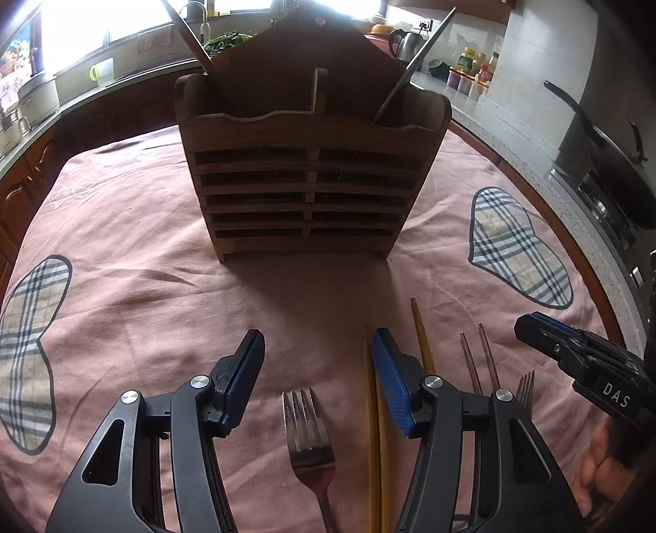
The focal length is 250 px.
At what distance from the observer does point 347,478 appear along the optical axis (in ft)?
0.35

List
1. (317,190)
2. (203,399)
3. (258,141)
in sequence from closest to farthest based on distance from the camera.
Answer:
(203,399) < (258,141) < (317,190)

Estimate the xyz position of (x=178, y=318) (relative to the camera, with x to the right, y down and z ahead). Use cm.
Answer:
(-9.5, 3.4, 15.5)

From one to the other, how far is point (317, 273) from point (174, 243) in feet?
0.41

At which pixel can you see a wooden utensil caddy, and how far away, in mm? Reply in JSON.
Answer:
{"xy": [307, 180], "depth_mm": 141}

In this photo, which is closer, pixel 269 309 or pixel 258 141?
pixel 258 141

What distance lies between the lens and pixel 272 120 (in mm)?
108

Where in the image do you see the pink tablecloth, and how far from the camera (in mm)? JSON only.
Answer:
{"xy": [123, 245], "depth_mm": 185}

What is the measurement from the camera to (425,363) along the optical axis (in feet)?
0.51

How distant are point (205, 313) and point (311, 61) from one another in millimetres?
185

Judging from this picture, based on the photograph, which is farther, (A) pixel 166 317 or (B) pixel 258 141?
(A) pixel 166 317

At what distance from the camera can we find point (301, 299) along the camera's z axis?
17.7 centimetres

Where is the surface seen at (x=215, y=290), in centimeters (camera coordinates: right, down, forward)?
(-7.3, 1.6, 17.4)

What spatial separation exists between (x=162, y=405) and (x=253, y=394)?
0.07 metres

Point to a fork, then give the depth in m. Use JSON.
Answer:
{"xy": [309, 439], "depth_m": 0.117}

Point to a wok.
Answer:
[607,163]

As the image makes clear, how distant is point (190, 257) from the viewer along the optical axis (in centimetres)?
18.6

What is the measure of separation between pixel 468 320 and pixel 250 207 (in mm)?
187

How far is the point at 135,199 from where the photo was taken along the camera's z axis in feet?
0.73

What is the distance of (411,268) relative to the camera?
0.20 meters

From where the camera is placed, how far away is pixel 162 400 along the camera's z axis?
6.9 centimetres
